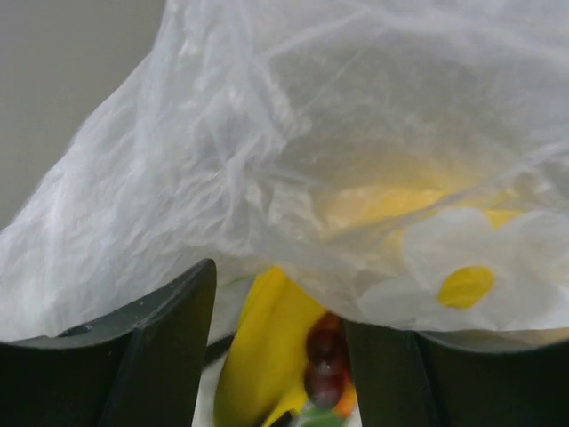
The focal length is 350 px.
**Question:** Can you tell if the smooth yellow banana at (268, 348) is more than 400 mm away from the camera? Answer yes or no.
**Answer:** No

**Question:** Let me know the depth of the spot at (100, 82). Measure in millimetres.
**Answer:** About 220 mm

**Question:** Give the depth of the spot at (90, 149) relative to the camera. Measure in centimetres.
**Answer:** About 21 cm

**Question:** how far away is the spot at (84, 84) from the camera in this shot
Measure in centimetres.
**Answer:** About 22 cm

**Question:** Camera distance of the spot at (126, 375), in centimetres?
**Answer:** About 6 cm

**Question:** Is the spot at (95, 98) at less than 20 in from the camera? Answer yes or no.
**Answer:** Yes

